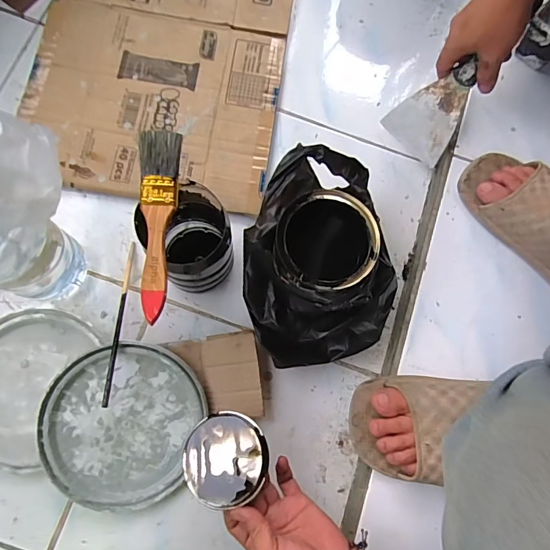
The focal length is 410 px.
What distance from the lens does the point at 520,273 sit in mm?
519

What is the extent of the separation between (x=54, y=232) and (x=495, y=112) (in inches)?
22.46

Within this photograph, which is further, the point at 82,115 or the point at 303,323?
the point at 82,115

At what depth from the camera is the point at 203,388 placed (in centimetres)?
47.8

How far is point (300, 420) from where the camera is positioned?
0.485m

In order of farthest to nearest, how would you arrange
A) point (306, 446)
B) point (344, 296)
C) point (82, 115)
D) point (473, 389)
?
point (82, 115) → point (306, 446) → point (473, 389) → point (344, 296)

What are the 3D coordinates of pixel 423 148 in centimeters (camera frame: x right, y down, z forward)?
(20.0, -17.1, 55.1)

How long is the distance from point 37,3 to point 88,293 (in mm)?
426

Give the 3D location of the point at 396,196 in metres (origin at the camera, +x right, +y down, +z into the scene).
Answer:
(0.167, -0.108, 0.562)

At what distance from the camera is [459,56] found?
466 millimetres

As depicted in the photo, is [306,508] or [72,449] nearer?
[306,508]

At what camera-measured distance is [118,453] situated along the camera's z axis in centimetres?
45.6

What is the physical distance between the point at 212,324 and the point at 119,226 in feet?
0.571

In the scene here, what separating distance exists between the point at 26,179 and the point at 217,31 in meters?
0.430

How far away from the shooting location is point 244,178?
0.535 meters

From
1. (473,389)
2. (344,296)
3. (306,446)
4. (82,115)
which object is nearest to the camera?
(344,296)

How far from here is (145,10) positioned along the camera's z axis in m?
0.587

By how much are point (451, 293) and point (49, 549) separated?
0.540 metres

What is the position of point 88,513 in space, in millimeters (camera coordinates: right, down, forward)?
(-204, 262, 449)

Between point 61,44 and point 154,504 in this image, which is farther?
point 61,44

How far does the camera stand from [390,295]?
46.1 cm

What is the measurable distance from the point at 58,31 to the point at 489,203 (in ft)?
2.026

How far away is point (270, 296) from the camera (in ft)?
1.484
